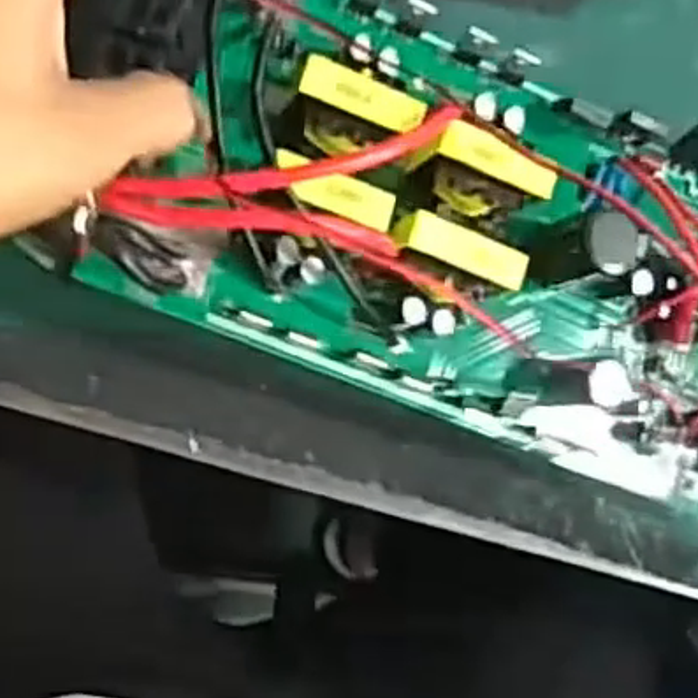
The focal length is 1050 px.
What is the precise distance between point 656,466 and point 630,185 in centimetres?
10.4

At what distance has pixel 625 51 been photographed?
42.9cm

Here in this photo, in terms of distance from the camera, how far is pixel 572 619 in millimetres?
603

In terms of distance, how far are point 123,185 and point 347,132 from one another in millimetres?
74

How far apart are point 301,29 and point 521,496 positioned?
0.196 metres

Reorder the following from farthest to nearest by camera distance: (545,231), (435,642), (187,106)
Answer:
(435,642) → (545,231) → (187,106)

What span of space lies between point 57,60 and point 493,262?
0.148m

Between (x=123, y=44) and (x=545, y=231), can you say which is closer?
(x=123, y=44)

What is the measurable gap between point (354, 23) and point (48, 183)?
14.4 centimetres

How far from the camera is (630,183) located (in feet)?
1.278

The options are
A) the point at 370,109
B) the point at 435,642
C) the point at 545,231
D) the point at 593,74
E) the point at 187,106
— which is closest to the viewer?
the point at 187,106

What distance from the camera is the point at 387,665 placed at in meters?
0.588

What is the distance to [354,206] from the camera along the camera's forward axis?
1.069 ft

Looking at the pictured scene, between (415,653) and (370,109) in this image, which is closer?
(370,109)

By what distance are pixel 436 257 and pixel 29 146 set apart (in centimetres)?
13.4

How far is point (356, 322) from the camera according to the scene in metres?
0.360

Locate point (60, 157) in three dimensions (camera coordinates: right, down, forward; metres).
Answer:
(-0.074, -0.049, 0.269)

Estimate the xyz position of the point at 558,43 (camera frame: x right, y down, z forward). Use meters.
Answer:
(0.084, -0.123, 0.427)

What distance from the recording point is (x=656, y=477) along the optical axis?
1.266 feet

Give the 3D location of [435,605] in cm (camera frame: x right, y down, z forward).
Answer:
(4.9, 14.6, 58.8)

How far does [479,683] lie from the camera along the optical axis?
1.894ft

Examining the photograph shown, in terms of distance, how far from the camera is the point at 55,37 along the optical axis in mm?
270

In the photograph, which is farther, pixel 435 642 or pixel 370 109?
pixel 435 642
